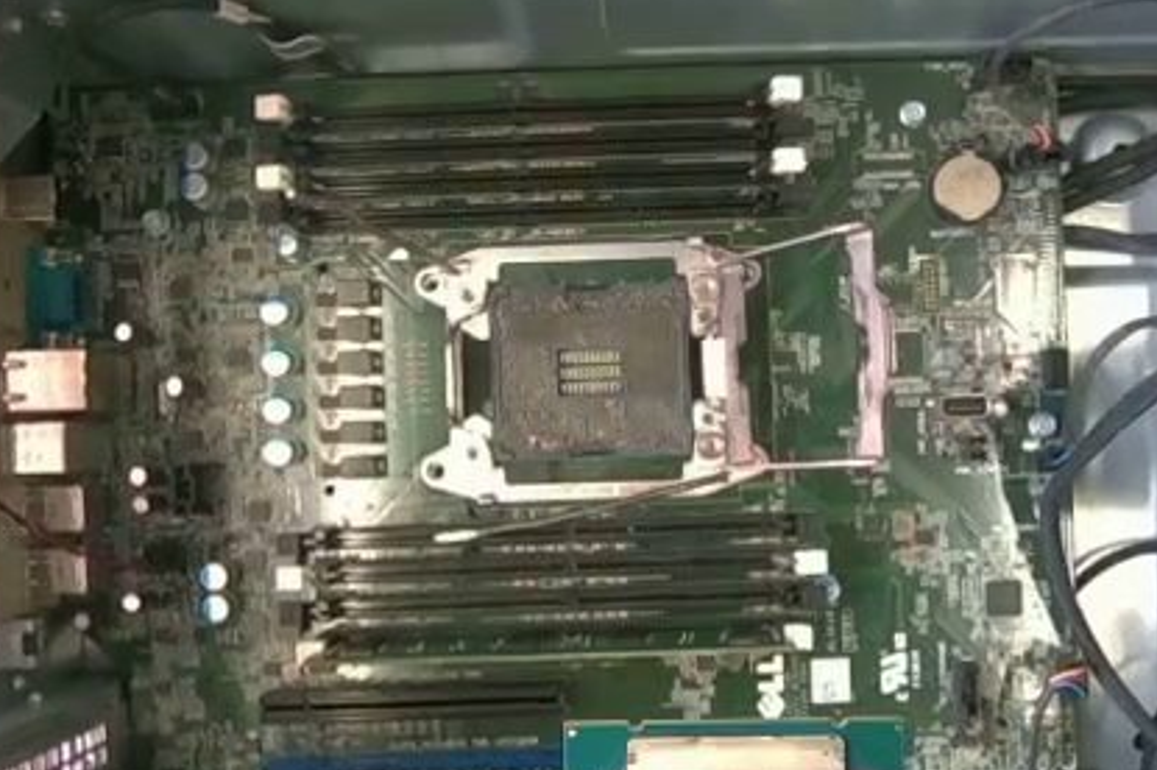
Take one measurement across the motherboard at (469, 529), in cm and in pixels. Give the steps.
True size ~ 28.1 cm
Opposite edges: (92, 541), (1031, 512)
Size in the image = sqrt((1031 - 92)**2 + (541 - 512)**2) = 939 px
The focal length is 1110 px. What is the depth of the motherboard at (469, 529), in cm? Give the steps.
Distance from the camera = focal length * true size / size in the image = 1110 * 28.1 / 939 = 33.2 cm
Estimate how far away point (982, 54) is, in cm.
33.2
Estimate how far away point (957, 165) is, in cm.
32.8
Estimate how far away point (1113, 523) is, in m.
0.347
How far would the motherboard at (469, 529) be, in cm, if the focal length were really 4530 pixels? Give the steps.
Distance from the camera = focal length * true size / size in the image = 4530 * 28.1 / 939 = 135.6 cm
